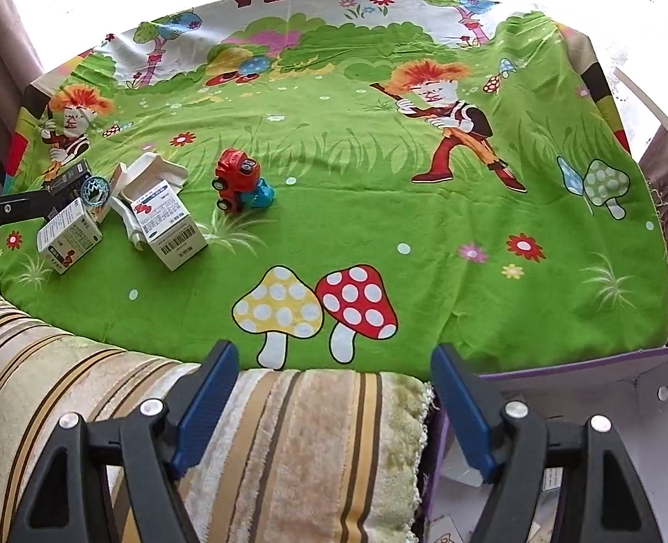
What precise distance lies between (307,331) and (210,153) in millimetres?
241

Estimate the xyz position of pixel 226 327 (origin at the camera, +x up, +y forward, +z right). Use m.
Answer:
(-0.040, 0.212, -0.075)

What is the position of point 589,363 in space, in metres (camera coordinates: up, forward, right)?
(-0.068, 0.164, 0.180)

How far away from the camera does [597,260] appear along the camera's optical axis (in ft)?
0.655

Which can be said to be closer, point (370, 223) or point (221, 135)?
point (370, 223)

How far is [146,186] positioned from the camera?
0.974 feet

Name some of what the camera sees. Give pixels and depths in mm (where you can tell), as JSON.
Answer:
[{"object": "purple-edged cardboard box", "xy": [640, 402]}, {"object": "striped cushion", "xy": [279, 454], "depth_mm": 114}]

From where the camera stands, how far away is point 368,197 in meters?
0.266

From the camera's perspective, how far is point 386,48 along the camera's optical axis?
1.313 feet

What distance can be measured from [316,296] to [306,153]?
0.158m

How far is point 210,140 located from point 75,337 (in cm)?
26.8

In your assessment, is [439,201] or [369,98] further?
[369,98]

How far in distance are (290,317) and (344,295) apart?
4.0cm

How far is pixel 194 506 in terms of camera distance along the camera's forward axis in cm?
8.9

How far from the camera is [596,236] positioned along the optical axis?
207 millimetres

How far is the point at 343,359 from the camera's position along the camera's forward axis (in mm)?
195

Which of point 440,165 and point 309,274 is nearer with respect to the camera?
point 309,274

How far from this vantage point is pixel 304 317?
213 millimetres
